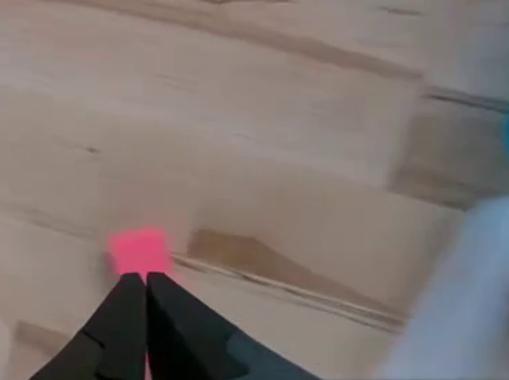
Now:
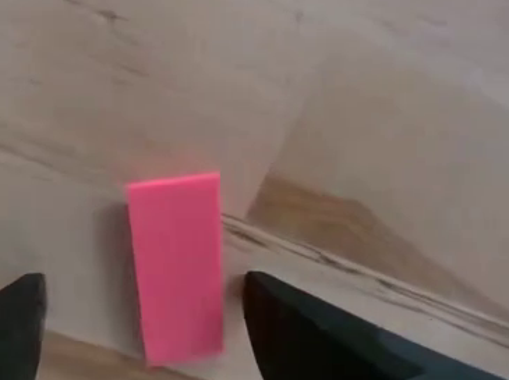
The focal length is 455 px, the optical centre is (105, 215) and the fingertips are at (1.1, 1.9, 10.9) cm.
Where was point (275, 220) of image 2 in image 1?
[205, 254]
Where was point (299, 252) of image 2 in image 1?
[225, 274]
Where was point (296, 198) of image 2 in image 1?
[216, 239]
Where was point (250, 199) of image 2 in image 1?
[186, 243]
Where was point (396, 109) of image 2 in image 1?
[264, 182]
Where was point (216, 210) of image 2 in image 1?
[165, 251]
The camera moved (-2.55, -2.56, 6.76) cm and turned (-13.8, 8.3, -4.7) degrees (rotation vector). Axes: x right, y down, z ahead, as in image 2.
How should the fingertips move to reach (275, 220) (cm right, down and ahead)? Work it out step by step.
Same point in image 1: (205, 254)
Lens distortion: small
Without the rotation = (205, 254) rotated by (13.8, -8.3, 4.7) degrees = (139, 149)
Disparity in x = 139 − 275 = -136 px
Pixels from centre = 139 − 105 = 34 px
Depth = (focal length × move right − pixels from centre × move ahead) / disparity = (455 × (-2.55) − 34 × 6.76) / (-136) = (-1160.25 − 229.84) / (-136) = -1390.09 / (-136) = 10.2 cm
Right of the camera = (x − centre x) × depth / focal length = (275 − 105) × 10.2 / 455 = 3.8 cm
Down from the camera = (y − centre y) × depth / focal length = (220 − 215) × 10.2 / 455 = 0.1 cm
Offset = (right, down, depth) − fingertips = (3.8, 0.1, 10.2) − (1.1, 1.9, 10.9) = (2.7, -1.8, -0.7) cm
Is that point where the fingertips would close? no
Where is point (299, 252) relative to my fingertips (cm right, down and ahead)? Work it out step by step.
Same point in image 1: (225, 274)
Lens distortion: small
Without the rotation = (225, 274) rotated by (13.8, -8.3, 4.7) degrees = (155, 170)
Disparity in x = 155 − 299 = -144 px
Pixels from centre = 155 − 105 = 50 px
Depth = (focal length × move right − pixels from centre × move ahead) / disparity = (455 × (-2.55) − 50 × 6.76) / (-144) = (-1160.25 − 338) / (-144) = -1498.25 / (-144) = 10.4 cm
Right of the camera = (x − centre x) × depth / focal length = (299 − 105) × 10.4 / 455 = 4.4 cm
Down from the camera = (y − centre y) × depth / focal length = (252 − 215) × 10.4 / 455 = 0.8 cm
Offset = (right, down, depth) − fingertips = (4.4, 0.8, 10.4) − (1.1, 1.9, 10.9) = (3.3, -1.1, -0.5) cm
Is that point where the fingertips would close? maybe
